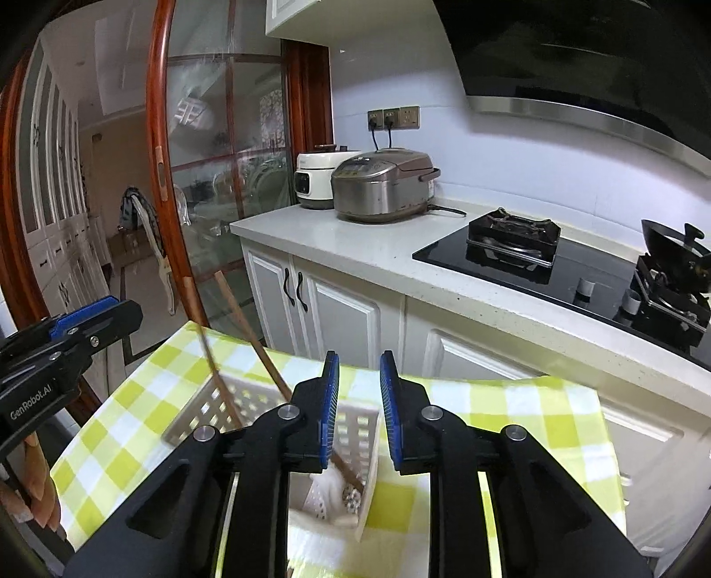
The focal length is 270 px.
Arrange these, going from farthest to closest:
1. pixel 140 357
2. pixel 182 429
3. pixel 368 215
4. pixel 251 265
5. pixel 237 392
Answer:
pixel 140 357 → pixel 251 265 → pixel 368 215 → pixel 237 392 → pixel 182 429

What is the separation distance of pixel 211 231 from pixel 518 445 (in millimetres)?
1263

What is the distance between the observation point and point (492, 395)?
342 mm

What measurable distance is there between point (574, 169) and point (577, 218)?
16.1 centimetres

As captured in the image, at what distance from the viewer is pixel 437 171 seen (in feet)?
2.74

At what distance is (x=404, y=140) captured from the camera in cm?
97.5

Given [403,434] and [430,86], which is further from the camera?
[430,86]

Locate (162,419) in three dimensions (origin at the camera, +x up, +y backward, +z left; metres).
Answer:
(-0.191, -0.308, 0.296)

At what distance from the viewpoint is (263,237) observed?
805mm

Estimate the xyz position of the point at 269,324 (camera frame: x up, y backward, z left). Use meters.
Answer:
(-0.128, -1.131, 0.379)

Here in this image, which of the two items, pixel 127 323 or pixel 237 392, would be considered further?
pixel 237 392

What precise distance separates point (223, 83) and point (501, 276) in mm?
1284

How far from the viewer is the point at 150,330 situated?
175.9 centimetres

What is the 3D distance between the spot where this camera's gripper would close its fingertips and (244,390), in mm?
133

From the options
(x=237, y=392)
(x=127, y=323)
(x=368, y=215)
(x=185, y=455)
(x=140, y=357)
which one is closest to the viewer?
(x=185, y=455)

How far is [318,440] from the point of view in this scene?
7.2 centimetres

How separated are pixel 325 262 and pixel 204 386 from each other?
1.517ft

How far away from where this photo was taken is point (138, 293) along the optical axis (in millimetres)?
2384

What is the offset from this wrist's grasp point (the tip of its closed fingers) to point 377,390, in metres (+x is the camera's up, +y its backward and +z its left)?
(-0.100, -0.245, -0.027)

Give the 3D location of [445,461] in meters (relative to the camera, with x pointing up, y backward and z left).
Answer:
(-0.043, -0.059, -0.023)

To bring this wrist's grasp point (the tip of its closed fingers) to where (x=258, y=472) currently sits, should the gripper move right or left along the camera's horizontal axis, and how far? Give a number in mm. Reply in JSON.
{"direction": "left", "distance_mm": 26}

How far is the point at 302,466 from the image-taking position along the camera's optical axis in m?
0.07

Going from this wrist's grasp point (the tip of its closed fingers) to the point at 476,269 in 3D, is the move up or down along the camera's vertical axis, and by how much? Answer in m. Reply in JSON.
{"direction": "up", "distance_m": 0.084}

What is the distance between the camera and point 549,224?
53.9 cm

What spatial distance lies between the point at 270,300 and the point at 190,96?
94.9 centimetres

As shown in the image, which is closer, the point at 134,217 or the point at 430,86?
the point at 430,86

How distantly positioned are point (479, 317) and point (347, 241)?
0.38m
